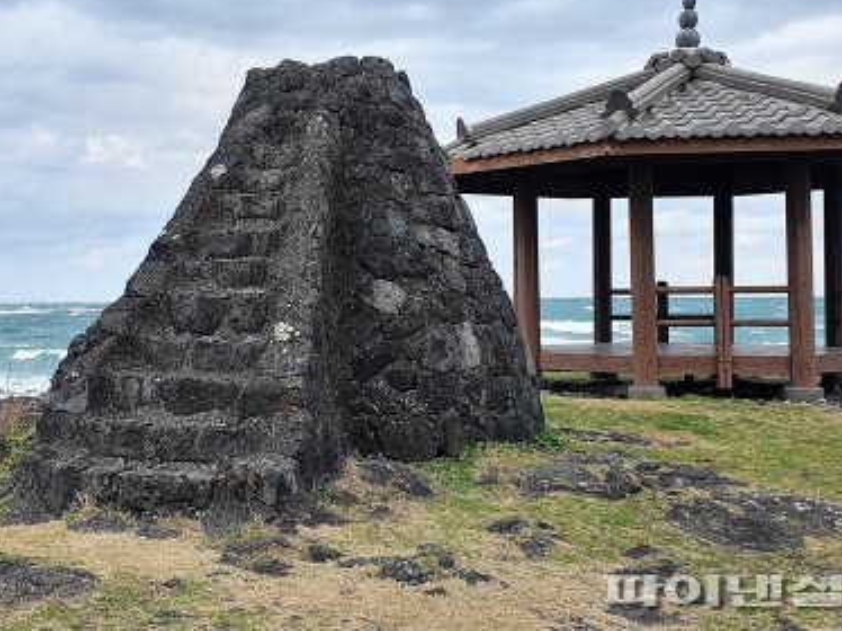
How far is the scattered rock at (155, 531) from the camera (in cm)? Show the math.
Edge pixels: (136, 528), (180, 532)
Real size ~ 22.3 cm
Apparent size = sqrt((180 - 136)**2 + (532 - 528)**2) = 44 px
Focal length ~ 1020 px
Distance = focal length * real size / apparent size = 1020 * 22.3 / 44 = 517.0 cm
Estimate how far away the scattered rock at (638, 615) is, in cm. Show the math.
Edge pixels: (607, 613), (665, 615)
Real size ~ 24.0 cm
Apparent size = sqrt((665 - 607)**2 + (615 - 613)**2) = 58 px
Distance = focal length * real size / apparent size = 1020 * 24.0 / 58 = 422.1 cm
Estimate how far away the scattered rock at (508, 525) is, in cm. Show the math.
Edge pixels: (486, 528), (531, 525)
Real size ~ 23.5 cm
Apparent size = sqrt((531 - 486)**2 + (528 - 525)**2) = 45 px
Distance = focal length * real size / apparent size = 1020 * 23.5 / 45 = 532.7 cm
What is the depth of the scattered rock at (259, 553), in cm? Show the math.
Edge pixels: (218, 560), (290, 562)
Real size ~ 33.3 cm
Apparent size = sqrt((290 - 218)**2 + (562 - 560)**2) = 72 px
Distance = focal length * real size / apparent size = 1020 * 33.3 / 72 = 471.8 cm
